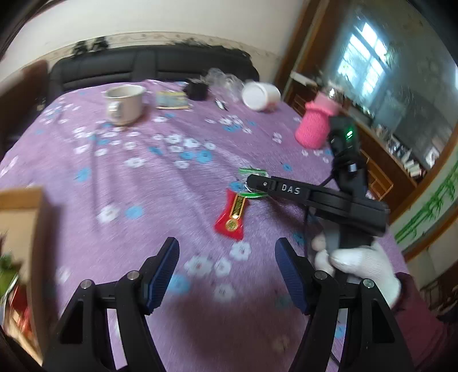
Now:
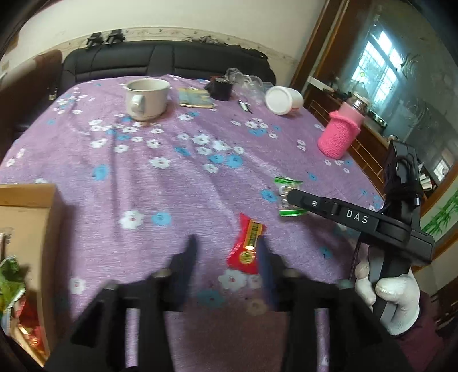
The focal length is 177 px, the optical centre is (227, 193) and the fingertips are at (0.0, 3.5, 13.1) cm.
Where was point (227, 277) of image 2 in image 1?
[192, 264]
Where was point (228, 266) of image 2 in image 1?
[194, 254]
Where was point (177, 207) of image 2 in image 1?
[148, 200]
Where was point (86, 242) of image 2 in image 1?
[70, 236]
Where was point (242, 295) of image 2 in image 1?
[208, 281]
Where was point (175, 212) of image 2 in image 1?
[146, 206]
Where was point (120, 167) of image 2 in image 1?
[99, 169]
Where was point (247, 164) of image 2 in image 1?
[217, 158]
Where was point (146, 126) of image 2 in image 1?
[124, 130]
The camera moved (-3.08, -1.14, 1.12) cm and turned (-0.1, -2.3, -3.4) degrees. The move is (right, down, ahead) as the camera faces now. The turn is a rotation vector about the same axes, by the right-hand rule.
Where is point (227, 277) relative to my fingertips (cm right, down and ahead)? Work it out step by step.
Match in image 1: (192, 264)
Lens distortion: too large to triangulate
Depth ≈ 15.2 cm
Right of the camera ≈ 0.0 cm
Down from the camera ≈ 7.9 cm
From the fingertips = (right, down, depth) − fingertips = (0.0, 7.9, 15.2) − (0.0, 3.5, 13.1) = (0.0, 4.4, 2.1) cm
Between the fingers? no
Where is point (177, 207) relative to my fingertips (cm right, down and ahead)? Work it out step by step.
Match in image 1: (148, 200)
Lens distortion: too large to triangulate
Depth ≈ 18.5 cm
Right of the camera ≈ -5.4 cm
Down from the camera ≈ 1.5 cm
From the fingertips = (right, down, depth) − fingertips = (-5.4, 1.5, 18.5) − (0.0, 3.5, 13.1) = (-5.4, -2.0, 5.4) cm
Between the fingers? no
